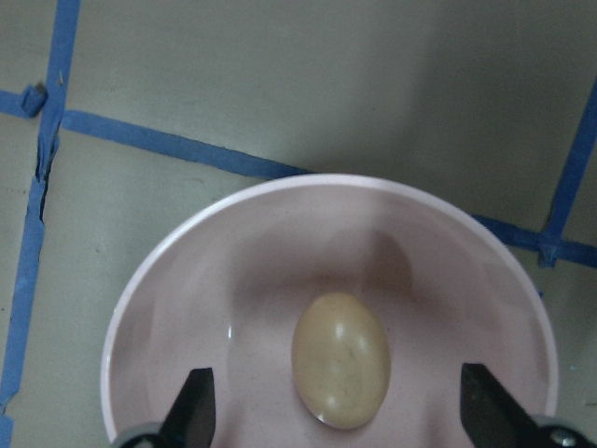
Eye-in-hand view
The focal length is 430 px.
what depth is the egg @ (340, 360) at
6.9 inches
